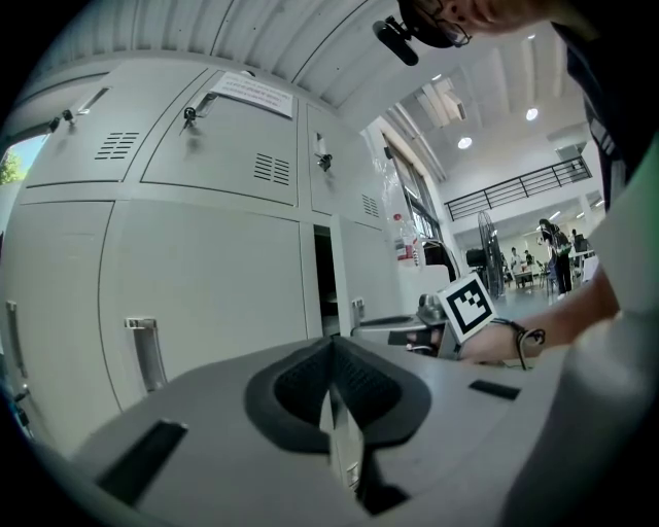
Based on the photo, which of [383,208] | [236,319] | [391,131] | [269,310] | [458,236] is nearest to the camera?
[236,319]

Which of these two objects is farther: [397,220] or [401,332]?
[397,220]

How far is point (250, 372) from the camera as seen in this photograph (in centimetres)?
6.0

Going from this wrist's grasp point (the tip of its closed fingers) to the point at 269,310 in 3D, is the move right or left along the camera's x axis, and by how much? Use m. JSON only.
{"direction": "left", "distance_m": 0.095}

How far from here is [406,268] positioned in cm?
46.0

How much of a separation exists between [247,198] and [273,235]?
0.072 m

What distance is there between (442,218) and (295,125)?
5492 millimetres

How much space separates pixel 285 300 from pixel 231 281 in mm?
82

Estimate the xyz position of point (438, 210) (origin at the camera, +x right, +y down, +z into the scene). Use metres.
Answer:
(3.487, -1.697, 4.332)

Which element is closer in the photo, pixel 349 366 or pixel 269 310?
pixel 349 366

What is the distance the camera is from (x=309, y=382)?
7.8 centimetres

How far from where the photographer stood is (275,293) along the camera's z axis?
0.216 meters

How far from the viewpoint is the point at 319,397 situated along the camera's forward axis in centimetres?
8.6

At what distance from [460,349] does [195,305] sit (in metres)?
0.319

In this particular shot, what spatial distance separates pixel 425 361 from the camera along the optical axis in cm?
6.7

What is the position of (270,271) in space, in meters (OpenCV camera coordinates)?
(-0.089, 0.013, 0.218)

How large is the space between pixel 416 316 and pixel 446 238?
5374 mm

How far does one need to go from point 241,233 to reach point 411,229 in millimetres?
671

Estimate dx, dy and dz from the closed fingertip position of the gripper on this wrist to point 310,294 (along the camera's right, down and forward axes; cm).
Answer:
(-4.2, 0.0, 14.2)

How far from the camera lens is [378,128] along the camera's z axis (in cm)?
212.3

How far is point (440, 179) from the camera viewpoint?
4482mm

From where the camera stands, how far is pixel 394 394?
5.3 cm

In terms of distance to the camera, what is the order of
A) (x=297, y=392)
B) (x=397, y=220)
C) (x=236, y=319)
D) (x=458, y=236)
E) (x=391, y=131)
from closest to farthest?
(x=297, y=392) < (x=236, y=319) < (x=397, y=220) < (x=391, y=131) < (x=458, y=236)

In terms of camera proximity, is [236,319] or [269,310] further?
[269,310]

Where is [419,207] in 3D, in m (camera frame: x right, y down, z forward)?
(2.068, -1.288, 3.226)

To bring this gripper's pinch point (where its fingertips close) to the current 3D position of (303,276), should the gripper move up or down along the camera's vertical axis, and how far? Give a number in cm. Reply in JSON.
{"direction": "up", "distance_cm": 3.1}

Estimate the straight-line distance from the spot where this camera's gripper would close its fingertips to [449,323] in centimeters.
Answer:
13.7
